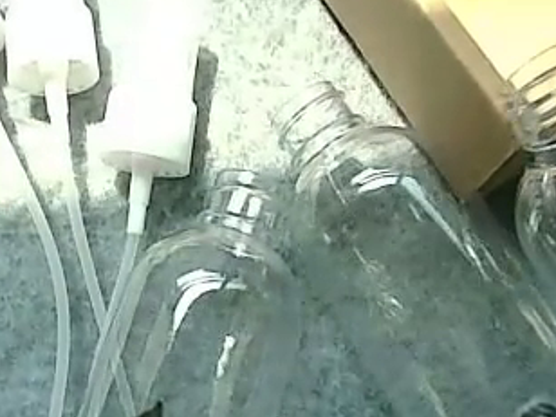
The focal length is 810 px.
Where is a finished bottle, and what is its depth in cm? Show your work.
Location: (425, 284)
Edges: (359, 360), (523, 269)
Apparent size = √((523 - 359)² + (360 - 269)²) = 188 px
Actual size ≈ 4.3 cm
Distance from the camera = focal length · actual size / apparent size = 810 · 4.3 / 188 = 18.5 cm
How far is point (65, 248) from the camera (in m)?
0.211
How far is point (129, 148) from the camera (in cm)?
19.5
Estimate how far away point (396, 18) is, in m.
0.185
